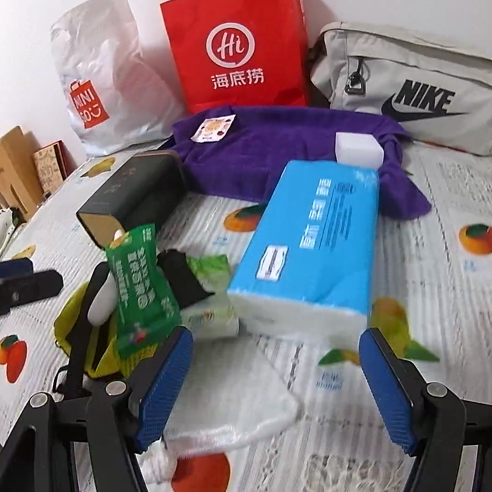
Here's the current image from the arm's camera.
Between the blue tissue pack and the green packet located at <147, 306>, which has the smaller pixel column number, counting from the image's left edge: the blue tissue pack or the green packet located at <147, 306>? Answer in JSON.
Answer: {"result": "the green packet"}
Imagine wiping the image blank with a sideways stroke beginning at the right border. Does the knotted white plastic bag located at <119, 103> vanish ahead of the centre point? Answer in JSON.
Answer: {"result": "no"}
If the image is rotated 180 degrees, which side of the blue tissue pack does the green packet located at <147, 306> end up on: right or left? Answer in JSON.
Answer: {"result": "right"}
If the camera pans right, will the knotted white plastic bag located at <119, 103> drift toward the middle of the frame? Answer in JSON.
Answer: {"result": "no"}
